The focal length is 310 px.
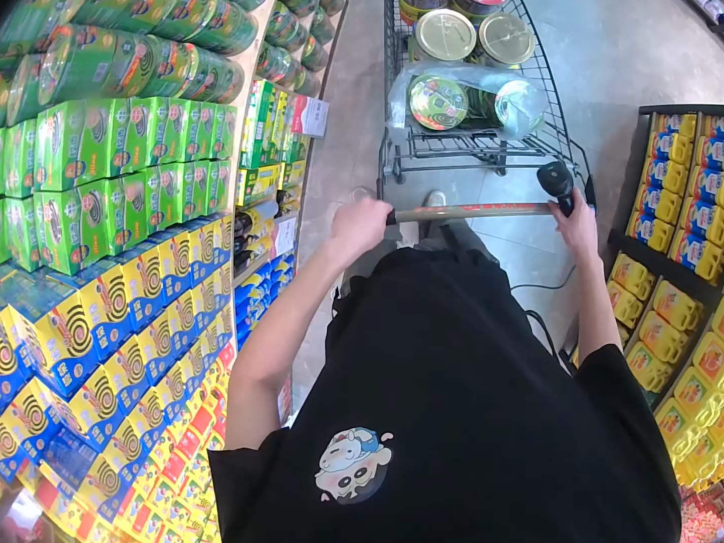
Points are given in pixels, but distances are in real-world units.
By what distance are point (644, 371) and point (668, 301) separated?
0.344 metres

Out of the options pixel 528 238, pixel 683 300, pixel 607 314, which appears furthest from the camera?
pixel 528 238

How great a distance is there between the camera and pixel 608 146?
112.9 cm

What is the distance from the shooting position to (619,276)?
3.832 ft

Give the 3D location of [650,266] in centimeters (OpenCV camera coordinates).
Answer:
(142.5, -5.2, 103.0)

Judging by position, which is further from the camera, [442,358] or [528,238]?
[528,238]

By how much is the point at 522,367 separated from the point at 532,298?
1666 millimetres

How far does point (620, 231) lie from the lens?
123.4cm

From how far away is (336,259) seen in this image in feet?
1.436

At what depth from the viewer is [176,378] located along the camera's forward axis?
0.631 m

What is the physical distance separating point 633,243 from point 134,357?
1.986 meters

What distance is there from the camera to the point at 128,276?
44.4 centimetres

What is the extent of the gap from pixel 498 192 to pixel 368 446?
1481 millimetres

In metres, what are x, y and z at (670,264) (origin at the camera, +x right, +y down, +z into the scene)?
(1.377, -0.063, 0.865)

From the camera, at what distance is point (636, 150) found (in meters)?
1.106

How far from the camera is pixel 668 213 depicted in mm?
881

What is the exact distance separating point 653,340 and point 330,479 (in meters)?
1.446

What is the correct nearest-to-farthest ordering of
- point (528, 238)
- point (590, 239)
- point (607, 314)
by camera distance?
point (607, 314), point (590, 239), point (528, 238)

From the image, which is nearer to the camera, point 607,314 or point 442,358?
point 442,358

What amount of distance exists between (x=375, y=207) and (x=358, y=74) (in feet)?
3.777

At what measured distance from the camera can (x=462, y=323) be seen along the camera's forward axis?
0.336 meters

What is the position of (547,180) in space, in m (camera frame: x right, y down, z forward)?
(0.350, -0.181, 0.497)
